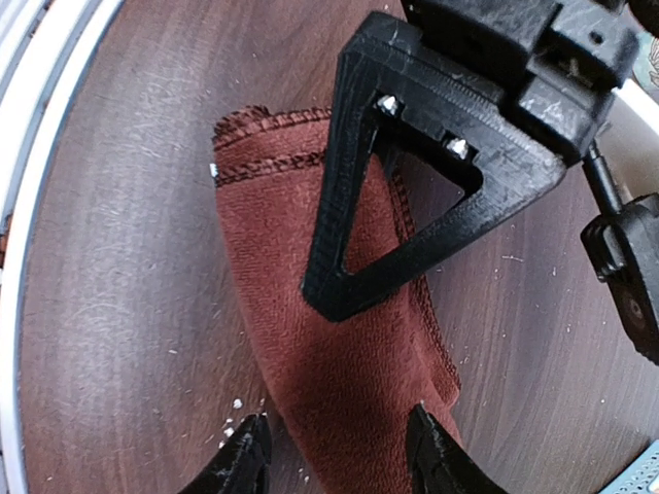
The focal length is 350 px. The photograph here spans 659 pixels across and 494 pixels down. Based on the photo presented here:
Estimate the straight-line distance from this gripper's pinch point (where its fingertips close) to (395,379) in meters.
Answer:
0.027

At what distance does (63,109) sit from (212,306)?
0.112m

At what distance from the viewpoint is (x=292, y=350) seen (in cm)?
11.0

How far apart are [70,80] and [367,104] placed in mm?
137

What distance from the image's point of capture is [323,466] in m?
0.113

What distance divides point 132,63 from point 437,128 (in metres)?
0.135

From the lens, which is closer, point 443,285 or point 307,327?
point 307,327

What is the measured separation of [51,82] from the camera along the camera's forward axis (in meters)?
0.111

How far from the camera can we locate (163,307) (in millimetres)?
129

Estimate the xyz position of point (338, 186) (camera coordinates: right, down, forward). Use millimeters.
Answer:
(1, -16, 96)

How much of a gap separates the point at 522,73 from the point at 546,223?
6.55 inches

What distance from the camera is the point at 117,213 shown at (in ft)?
0.405

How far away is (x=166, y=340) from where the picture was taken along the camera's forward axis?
12.8cm

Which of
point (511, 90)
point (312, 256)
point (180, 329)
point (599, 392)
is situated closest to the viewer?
point (511, 90)

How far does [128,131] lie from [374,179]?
0.105 meters

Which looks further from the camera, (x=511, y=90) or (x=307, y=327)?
(x=307, y=327)

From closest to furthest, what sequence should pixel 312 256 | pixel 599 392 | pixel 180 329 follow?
1. pixel 312 256
2. pixel 180 329
3. pixel 599 392

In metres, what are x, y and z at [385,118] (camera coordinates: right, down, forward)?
(0.013, -0.033, 0.087)

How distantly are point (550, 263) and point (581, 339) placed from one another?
0.075 metres

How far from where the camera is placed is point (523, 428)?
191mm

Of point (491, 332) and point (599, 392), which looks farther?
point (599, 392)

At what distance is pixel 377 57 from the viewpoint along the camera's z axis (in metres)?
0.079

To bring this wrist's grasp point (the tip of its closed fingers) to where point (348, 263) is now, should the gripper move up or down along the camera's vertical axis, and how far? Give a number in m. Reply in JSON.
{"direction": "up", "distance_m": 0.049}

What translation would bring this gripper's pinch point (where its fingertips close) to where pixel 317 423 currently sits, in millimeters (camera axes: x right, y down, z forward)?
(-8, 8, 19)

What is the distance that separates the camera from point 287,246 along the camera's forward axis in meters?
0.106

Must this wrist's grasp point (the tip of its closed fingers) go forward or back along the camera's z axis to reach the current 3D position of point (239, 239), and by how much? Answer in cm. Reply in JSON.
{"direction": "forward", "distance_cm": 1.8}

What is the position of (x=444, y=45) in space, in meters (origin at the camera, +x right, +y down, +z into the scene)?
(0.027, -0.048, 0.072)
